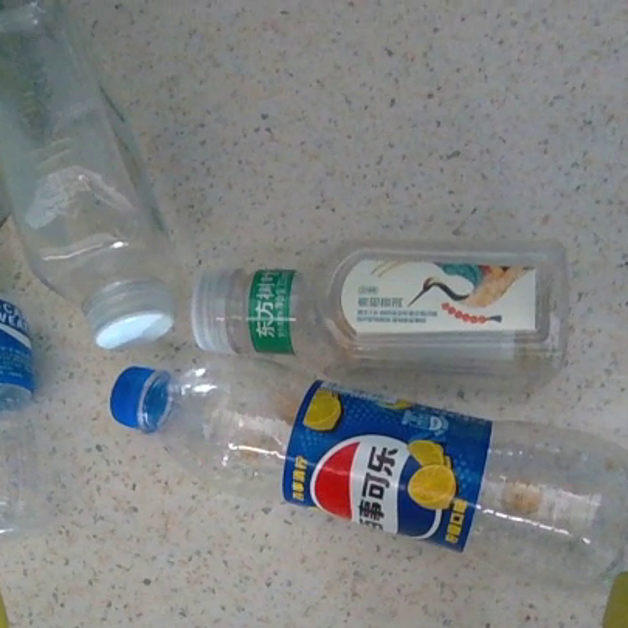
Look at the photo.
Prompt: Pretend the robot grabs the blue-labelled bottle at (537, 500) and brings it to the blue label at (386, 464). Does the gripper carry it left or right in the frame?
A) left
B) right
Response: A

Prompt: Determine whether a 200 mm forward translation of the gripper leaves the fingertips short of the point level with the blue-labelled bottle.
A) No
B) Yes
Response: A

